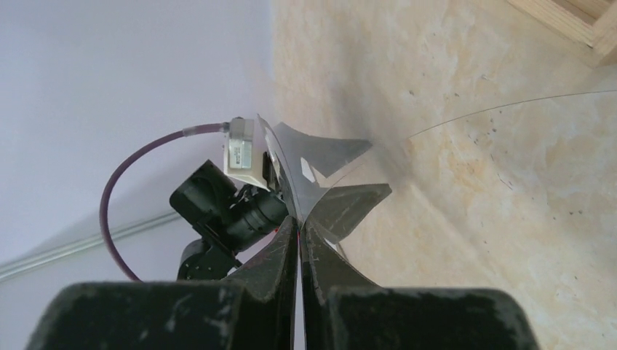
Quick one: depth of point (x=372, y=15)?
around 0.322 m
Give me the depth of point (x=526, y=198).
around 0.227 m
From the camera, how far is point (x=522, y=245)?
around 0.244 m
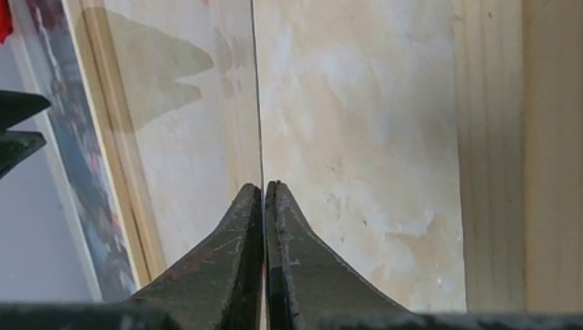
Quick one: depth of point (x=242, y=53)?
around 0.216 m
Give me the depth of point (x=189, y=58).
around 0.261 m
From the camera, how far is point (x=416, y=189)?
around 0.157 m
